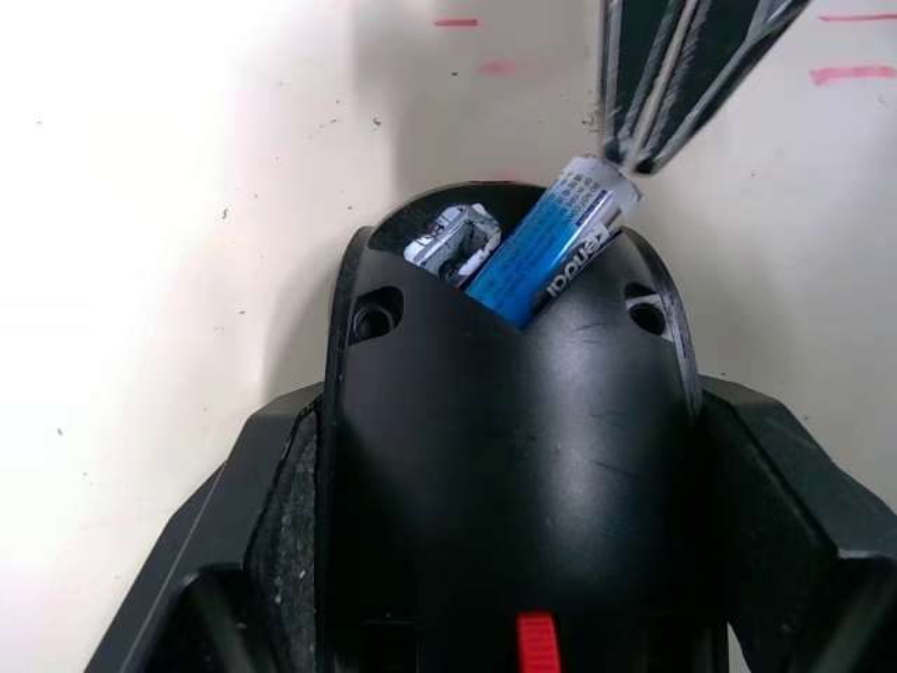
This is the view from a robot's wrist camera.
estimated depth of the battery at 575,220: 3.5 inches
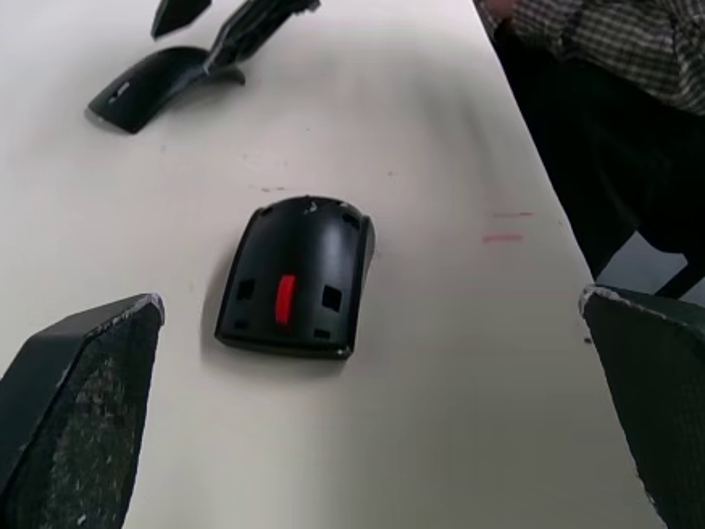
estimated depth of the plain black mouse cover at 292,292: 10.0 inches
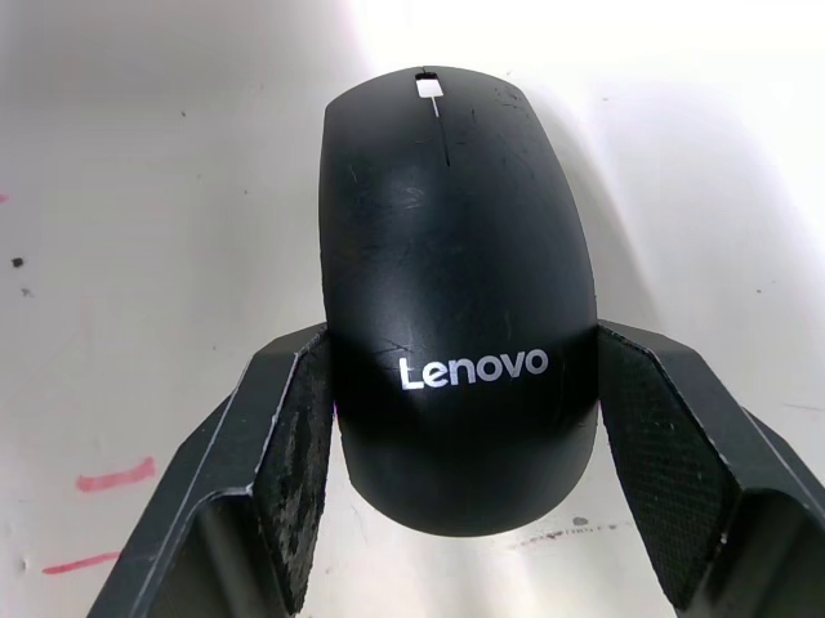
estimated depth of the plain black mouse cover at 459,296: 3.4 inches
